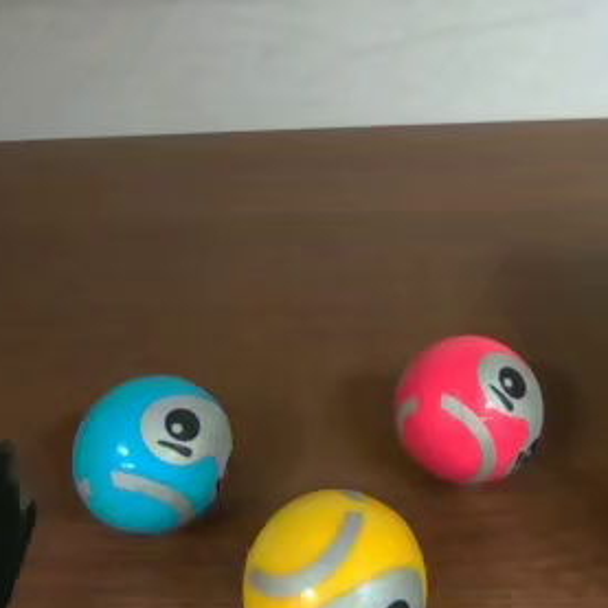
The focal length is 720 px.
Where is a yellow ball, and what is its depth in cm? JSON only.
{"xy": [334, 563], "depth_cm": 20.8}
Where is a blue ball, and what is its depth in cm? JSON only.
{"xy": [154, 442], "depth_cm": 25.1}
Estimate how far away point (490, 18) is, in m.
0.578
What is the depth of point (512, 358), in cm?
28.2
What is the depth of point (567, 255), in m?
0.444
